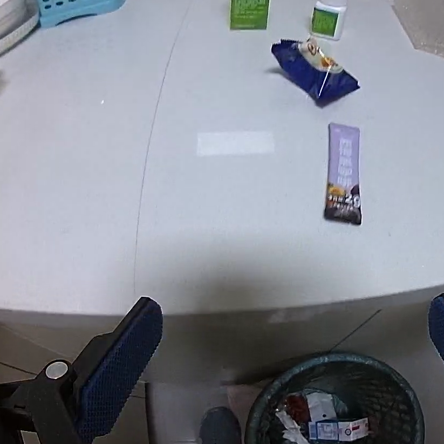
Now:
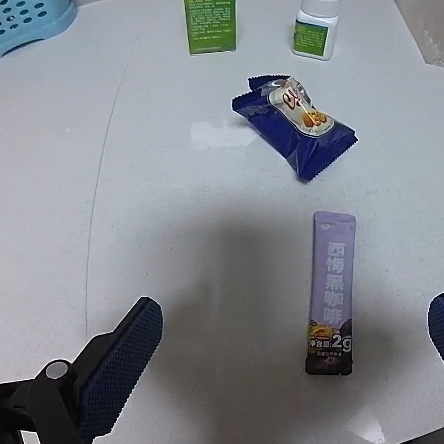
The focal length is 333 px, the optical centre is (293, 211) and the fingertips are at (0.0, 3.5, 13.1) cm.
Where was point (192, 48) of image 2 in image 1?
[233, 25]
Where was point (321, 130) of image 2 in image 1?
[334, 70]
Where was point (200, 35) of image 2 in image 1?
[240, 14]
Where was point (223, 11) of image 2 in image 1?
out of view
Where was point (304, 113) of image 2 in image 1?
[321, 57]
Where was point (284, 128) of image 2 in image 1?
[307, 70]
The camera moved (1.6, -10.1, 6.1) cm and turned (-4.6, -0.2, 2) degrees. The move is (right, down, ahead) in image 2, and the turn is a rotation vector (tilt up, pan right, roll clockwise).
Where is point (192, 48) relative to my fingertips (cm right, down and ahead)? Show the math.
In image 1: (233, 25)
Lens distortion: too large to triangulate
Depth by eye ≈ 28.6 cm
Right of the camera ≈ -9.8 cm
Down from the camera ≈ -15.8 cm
Offset = (right, down, depth) - fingertips = (-9.8, -15.8, 28.6) - (0.0, 3.5, 13.1) = (-9.8, -19.3, 15.5) cm
Between the fingers? no
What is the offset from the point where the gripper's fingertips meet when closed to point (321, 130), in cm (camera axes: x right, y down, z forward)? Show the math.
In image 1: (334, 70)
Lens distortion: too large to triangulate
Depth by eye ≈ 21.8 cm
Right of the camera = (x - centre x) × depth / focal length = (321 - 293) × 21.8 / 333 = 1.8 cm
Down from the camera = (y - centre y) × depth / focal length = (130 - 211) × 21.8 / 333 = -5.3 cm
Offset = (right, down, depth) - fingertips = (1.8, -5.3, 21.8) - (0.0, 3.5, 13.1) = (1.8, -8.8, 8.7) cm
Between the fingers? no
